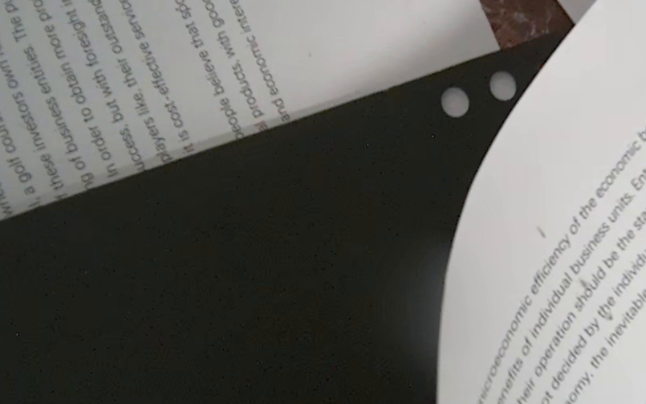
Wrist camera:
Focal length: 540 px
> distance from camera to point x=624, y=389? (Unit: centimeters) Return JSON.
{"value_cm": 11.7}
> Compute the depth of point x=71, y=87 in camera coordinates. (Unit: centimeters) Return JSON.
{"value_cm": 15.8}
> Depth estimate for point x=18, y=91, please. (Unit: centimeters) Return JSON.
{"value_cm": 15.9}
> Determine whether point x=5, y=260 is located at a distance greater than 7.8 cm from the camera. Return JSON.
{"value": true}
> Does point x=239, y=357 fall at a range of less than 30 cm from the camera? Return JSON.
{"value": true}
